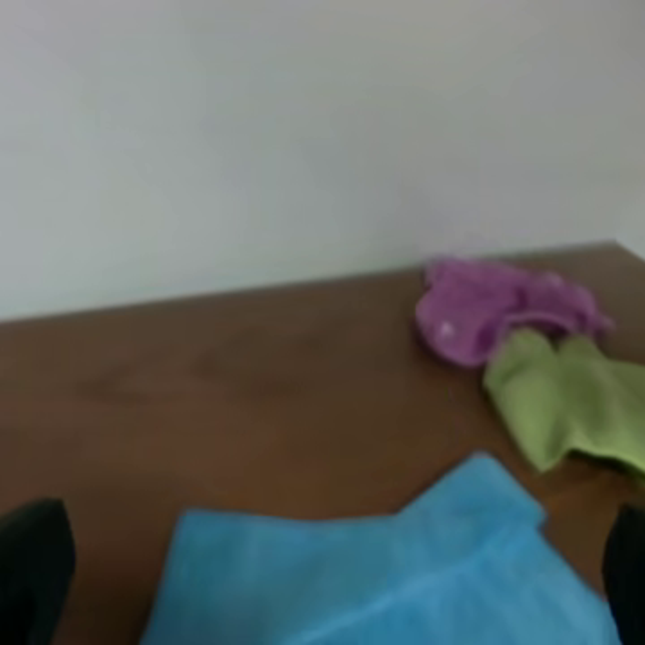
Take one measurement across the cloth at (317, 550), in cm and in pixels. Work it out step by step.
Physical span ≈ 27.4 cm
Edges: (171, 550), (550, 550)
Apparent span = 550 - 171 = 379 px
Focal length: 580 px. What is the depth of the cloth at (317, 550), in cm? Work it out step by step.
Distance = focal length × physical span / apparent span = 580 × 27.4 / 379 = 41.9 cm
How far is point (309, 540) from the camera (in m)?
0.396
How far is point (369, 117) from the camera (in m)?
0.609
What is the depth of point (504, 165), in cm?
75.3
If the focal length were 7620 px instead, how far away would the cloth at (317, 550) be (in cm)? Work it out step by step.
Distance = focal length × physical span / apparent span = 7620 × 27.4 / 379 = 550.9 cm
